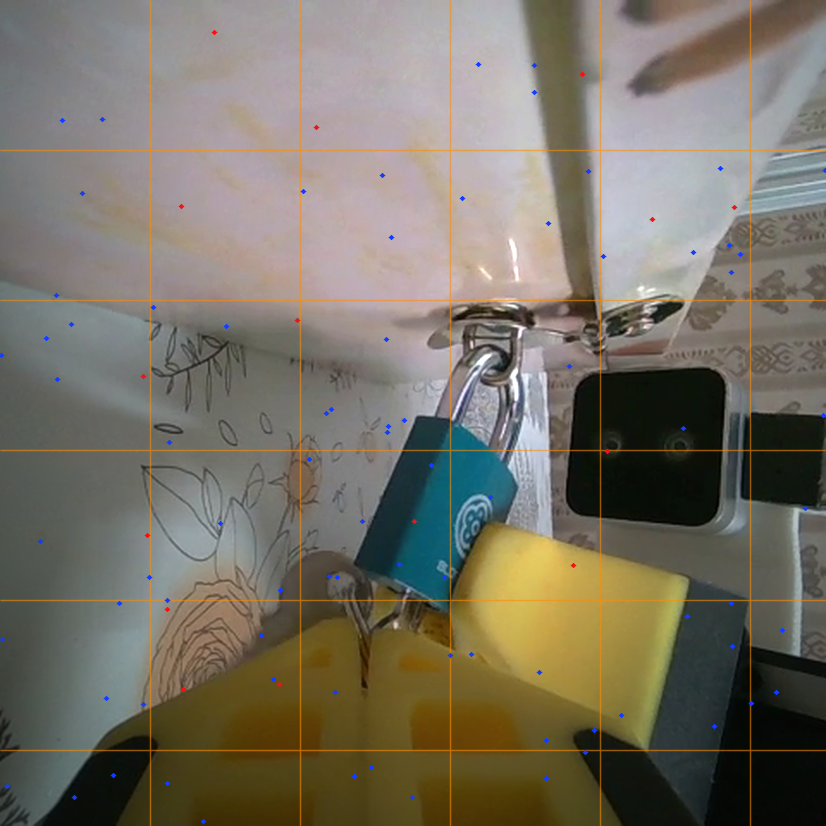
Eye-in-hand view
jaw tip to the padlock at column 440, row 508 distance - 2.4 centimetres
